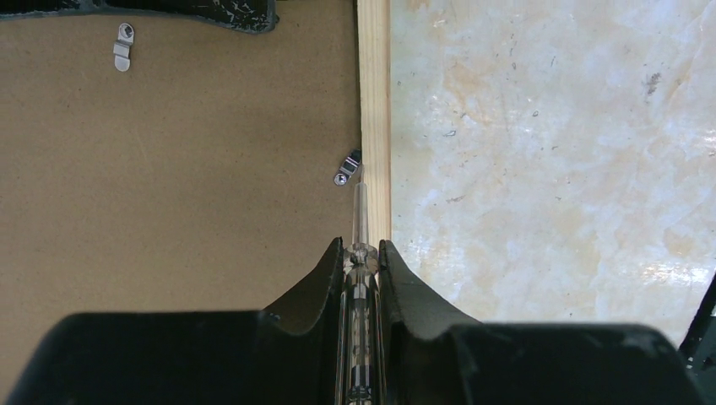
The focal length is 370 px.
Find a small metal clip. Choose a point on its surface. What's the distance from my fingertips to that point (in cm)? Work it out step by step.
Where the fingertips would meet: at (364, 250), depth ~ 14.9 cm
Small metal clip: at (351, 164), depth ~ 19.9 cm
Ahead = object depth - fingertip depth = 19.9 - 14.9 = 5.0 cm
Right of the fingertips ~ -0.7 cm
Down from the fingertips ~ -4.0 cm
Total distance = sqrt(ahead**2 + right**2 + down**2) = sqrt(5.0**2 + (-0.7)**2 + (-4.0)**2) = 6.4 cm
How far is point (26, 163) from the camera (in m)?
0.209
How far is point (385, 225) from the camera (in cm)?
21.4
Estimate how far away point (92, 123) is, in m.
0.200
